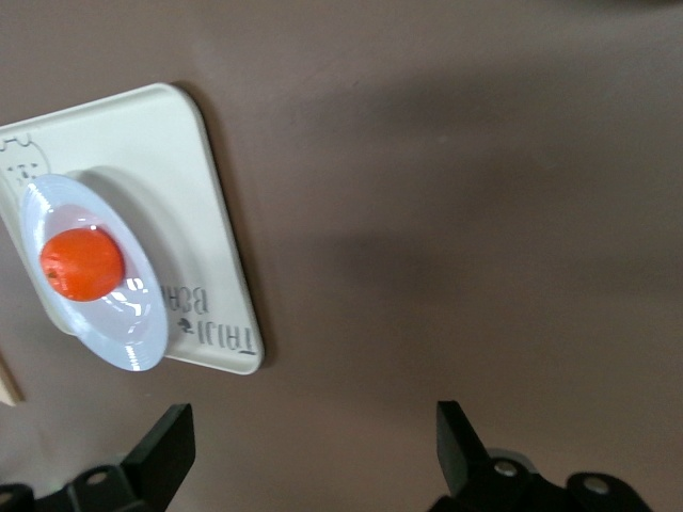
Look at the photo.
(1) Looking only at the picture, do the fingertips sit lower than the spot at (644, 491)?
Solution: no
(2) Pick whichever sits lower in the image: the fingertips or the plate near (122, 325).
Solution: the fingertips
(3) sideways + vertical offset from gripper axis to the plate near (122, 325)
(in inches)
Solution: 9.3 inches to the left and 2.0 inches down
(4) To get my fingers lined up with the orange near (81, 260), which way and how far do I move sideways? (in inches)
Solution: 9.6 inches to the left
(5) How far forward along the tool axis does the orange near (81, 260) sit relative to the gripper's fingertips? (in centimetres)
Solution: 24.3 centimetres
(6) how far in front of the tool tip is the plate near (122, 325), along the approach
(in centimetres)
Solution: 29.7 centimetres
